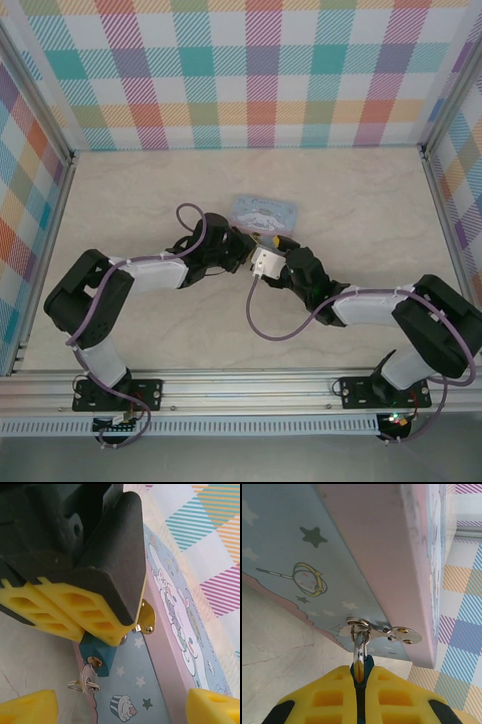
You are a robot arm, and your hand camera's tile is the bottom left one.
Side of the key seen at column 89, row 675 with respect to the end effector: left or right?
Left

How far should you strafe to line up with the padlock seen at column 94, row 651?
Left by 13 mm

What's the approach distance from the fingertips to the padlock seen at column 94, row 651?
Approx. 18 mm

How far must the arm move sideways so the gripper is aligned with the tin seen at column 179, row 651?
Right by 36 mm

Forward gap along the gripper's axis between gripper tips and the key seen at column 89, row 675?
Approx. 15 mm

